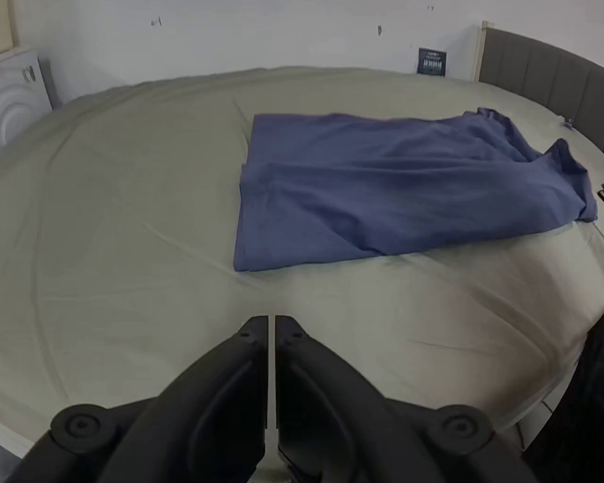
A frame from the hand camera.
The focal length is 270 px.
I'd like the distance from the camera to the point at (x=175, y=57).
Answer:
~841 mm
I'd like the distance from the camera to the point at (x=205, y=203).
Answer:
~289 mm
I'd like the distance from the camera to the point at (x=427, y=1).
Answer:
~790 mm
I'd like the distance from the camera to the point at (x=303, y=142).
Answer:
~385 mm
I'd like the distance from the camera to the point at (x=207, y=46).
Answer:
~841 mm
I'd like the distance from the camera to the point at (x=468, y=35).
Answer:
~911 mm
